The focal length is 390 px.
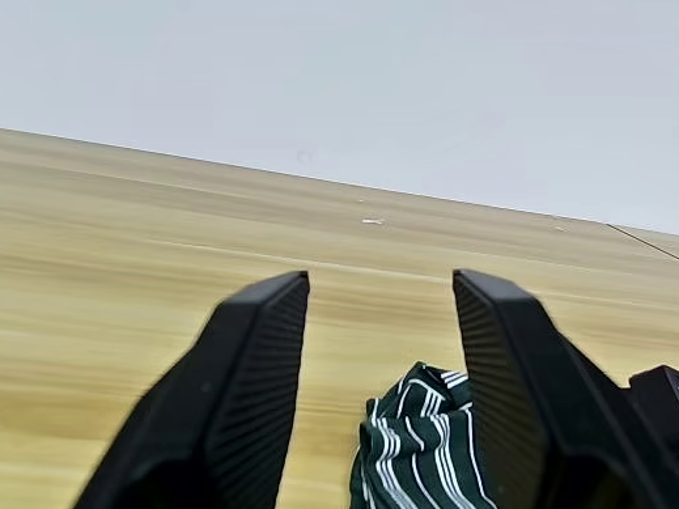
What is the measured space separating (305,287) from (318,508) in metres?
0.158

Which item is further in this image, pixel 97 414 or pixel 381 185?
pixel 381 185

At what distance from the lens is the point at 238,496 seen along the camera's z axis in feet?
0.209

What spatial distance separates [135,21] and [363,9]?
328 mm

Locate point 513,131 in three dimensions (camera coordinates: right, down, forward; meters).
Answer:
(0.295, -0.208, 0.669)

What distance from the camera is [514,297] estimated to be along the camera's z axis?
73 millimetres

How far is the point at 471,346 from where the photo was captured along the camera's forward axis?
82 mm

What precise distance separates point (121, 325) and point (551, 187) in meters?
0.706

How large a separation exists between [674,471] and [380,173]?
0.664m

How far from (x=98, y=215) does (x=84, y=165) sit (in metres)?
0.185

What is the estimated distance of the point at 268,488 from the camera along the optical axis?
0.075 meters

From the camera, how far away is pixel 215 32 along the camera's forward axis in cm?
59.5

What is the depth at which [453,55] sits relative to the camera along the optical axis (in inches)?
24.34

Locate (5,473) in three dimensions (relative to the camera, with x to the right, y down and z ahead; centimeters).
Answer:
(-16.0, 10.5, 19.1)

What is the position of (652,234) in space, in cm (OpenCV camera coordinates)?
(59.7, -3.7, 74.2)

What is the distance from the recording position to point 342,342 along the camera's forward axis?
12.52 inches

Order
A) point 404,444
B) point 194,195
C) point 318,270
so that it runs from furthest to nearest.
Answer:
point 194,195, point 318,270, point 404,444

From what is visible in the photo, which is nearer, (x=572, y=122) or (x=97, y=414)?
(x=97, y=414)

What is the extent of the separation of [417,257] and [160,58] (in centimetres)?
48.5

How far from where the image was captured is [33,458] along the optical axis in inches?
7.83

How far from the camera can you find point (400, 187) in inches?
27.50

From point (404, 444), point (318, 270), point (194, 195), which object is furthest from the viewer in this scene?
point (194, 195)
